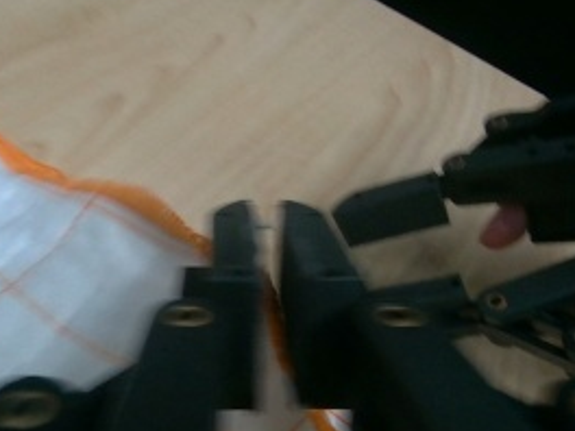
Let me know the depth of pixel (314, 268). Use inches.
I'd estimate 3.3 in.
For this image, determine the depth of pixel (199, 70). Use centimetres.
I'd say 25.5 cm.
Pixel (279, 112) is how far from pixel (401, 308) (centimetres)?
Around 19.4 cm, point to point.
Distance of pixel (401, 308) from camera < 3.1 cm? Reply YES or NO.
NO
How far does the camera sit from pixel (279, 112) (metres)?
It's about 0.254 m away.
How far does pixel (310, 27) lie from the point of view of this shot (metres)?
Estimated at 0.316 m.
